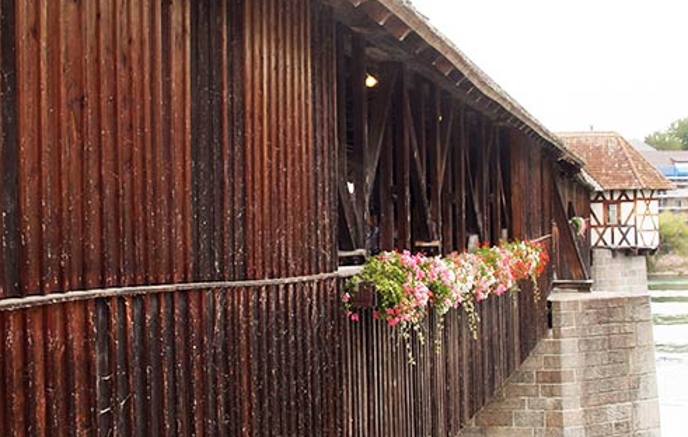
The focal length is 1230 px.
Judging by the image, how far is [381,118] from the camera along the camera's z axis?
28.2 feet

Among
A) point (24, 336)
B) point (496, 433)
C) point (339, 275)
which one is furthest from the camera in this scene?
point (496, 433)

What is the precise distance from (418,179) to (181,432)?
467 cm

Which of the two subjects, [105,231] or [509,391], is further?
[509,391]

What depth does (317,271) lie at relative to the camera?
7.11 meters

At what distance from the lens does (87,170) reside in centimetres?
461

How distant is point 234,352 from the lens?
5843mm

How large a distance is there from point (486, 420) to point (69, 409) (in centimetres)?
1302

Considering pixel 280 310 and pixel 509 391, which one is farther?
pixel 509 391

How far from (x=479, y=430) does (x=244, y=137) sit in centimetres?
1161

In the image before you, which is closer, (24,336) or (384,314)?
(24,336)

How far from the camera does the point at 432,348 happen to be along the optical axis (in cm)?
994

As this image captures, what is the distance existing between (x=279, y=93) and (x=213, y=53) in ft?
2.82

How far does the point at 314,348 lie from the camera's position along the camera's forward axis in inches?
273

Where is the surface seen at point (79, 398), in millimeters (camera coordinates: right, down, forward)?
(-951, 650, 4470)

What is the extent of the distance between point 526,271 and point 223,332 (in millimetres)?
8127

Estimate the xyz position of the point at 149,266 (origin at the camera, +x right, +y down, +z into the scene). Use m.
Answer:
(-0.79, 0.20, 5.06)

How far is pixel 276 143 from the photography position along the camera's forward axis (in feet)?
21.5

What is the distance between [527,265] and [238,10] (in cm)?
802

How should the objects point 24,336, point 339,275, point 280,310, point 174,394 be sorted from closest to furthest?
point 24,336 → point 174,394 → point 280,310 → point 339,275

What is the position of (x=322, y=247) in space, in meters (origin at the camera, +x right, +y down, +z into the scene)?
(-0.12, 0.17, 7.27)

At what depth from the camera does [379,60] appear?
910 cm

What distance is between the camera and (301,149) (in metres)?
7.00
